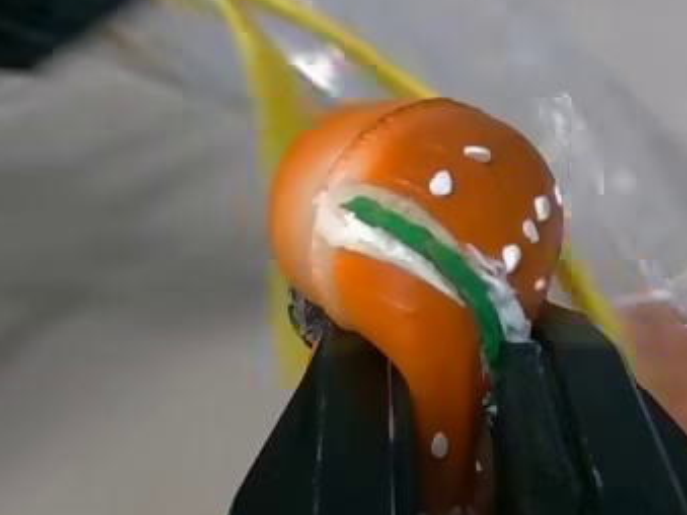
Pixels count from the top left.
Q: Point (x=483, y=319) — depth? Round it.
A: Relative to the camera, point (x=483, y=319) sits at a depth of 3in.
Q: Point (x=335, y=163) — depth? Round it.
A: Relative to the camera, point (x=335, y=163) sits at a depth of 3in.
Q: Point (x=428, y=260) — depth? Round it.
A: Relative to the camera, point (x=428, y=260) sits at a depth of 3in.
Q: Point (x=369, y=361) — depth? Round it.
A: Relative to the camera, point (x=369, y=361) sits at a depth of 3in.
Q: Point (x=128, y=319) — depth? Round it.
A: Relative to the camera, point (x=128, y=319) sits at a depth of 9in.
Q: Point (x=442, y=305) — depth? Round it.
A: Relative to the camera, point (x=442, y=305) sits at a depth of 3in.
